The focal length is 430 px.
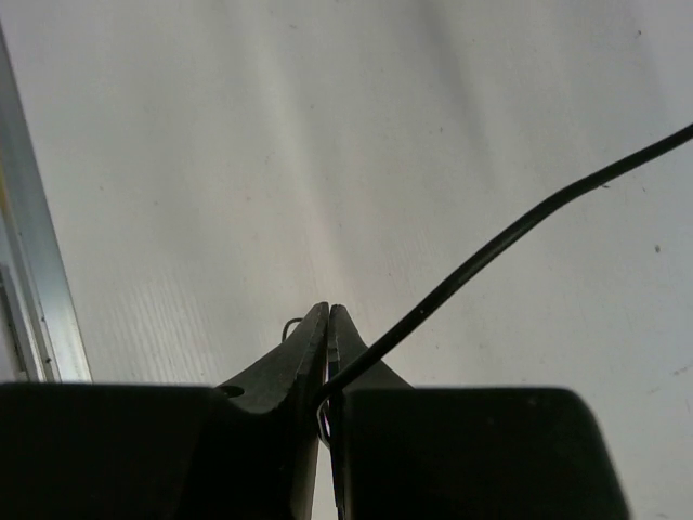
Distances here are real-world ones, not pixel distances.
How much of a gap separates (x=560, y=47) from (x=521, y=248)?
0.628ft

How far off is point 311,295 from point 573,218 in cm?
24.0

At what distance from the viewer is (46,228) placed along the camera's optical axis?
292 millimetres

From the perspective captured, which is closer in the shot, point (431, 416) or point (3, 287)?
point (431, 416)

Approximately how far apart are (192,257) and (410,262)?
167mm

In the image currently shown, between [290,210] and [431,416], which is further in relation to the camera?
[290,210]

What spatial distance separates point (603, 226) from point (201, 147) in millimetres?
347

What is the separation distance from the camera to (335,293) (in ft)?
1.068

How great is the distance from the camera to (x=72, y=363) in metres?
0.288

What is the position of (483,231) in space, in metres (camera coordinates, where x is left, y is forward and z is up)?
(-0.114, 0.353, 0.029)

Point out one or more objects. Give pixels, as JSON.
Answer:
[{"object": "cord", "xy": [487, 255]}]

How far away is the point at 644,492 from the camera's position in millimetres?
363

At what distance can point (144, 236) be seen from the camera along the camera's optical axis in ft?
0.993

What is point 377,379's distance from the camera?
83 mm

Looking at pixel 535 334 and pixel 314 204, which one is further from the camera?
pixel 535 334

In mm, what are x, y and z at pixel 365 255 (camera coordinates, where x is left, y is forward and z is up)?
(-15, 332, 9)

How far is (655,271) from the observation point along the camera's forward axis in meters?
0.383

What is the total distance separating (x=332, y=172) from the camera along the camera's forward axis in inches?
13.09
